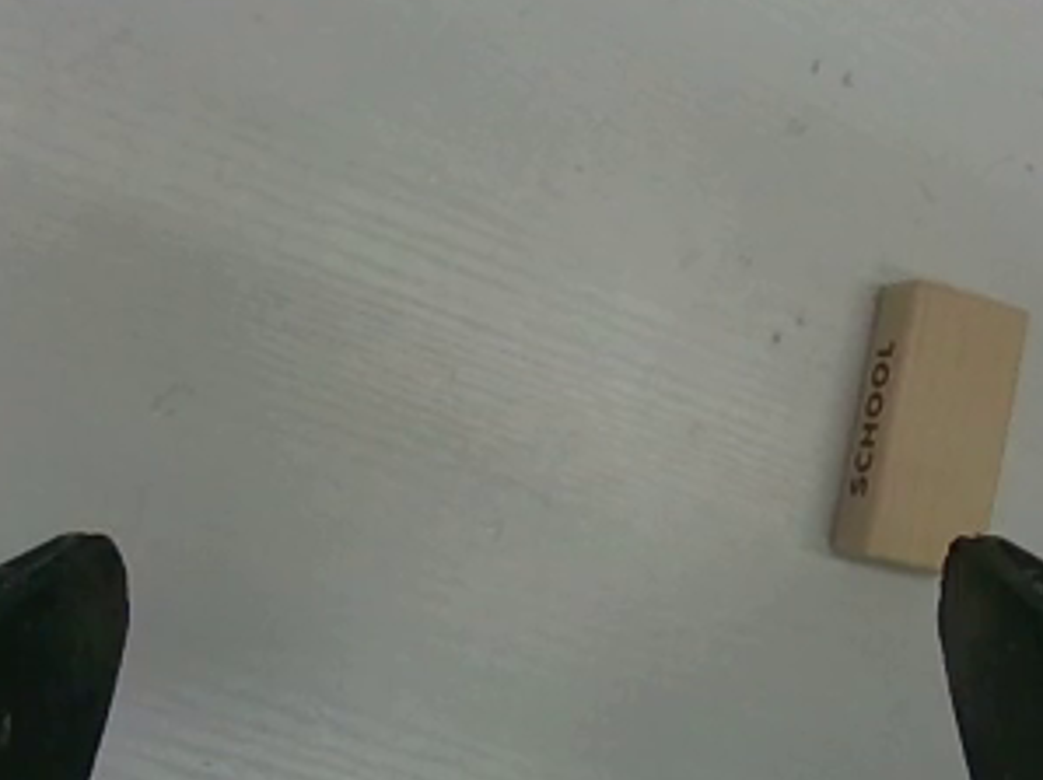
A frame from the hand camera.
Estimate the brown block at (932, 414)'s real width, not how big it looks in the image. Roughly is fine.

3 cm.

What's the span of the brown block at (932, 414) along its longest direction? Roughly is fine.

6 cm.

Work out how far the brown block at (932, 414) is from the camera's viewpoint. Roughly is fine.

29 cm.

